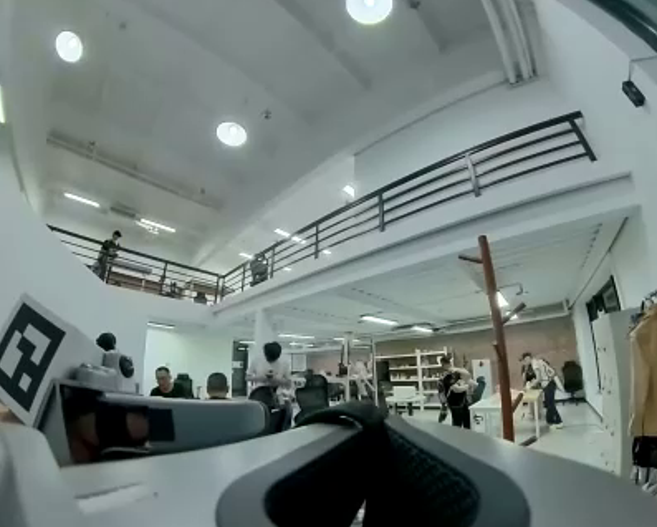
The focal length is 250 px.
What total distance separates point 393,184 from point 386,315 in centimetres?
303.4

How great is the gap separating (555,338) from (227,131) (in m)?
8.519

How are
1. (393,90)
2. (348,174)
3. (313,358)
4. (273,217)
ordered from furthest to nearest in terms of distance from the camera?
(273,217), (313,358), (348,174), (393,90)

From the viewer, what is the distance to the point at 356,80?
13.685 ft

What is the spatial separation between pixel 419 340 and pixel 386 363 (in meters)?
1.088

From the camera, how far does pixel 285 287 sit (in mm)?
4349

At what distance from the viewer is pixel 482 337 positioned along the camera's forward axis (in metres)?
5.579

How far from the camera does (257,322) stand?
4.748m

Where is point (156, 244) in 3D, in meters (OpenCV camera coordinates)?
(-6.142, -0.779, 8.524)

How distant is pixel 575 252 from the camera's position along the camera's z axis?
8.370 ft

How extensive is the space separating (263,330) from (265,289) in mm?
790

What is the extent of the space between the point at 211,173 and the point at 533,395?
873.2 cm

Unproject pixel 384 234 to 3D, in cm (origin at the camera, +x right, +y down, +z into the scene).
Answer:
(67.1, -36.1, 299.2)

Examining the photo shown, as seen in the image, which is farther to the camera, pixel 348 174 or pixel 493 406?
pixel 348 174

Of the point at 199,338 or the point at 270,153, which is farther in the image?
the point at 199,338

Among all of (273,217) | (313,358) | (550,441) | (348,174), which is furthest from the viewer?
(273,217)

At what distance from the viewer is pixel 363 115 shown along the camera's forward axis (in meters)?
4.324

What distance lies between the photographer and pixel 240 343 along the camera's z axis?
7.181m

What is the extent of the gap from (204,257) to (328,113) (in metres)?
6.039

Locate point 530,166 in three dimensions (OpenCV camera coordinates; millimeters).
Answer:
(2126, -1149, 2122)

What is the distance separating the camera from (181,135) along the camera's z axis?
5236 millimetres

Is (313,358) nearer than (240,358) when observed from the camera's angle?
Yes

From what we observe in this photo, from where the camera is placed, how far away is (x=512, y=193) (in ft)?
6.458
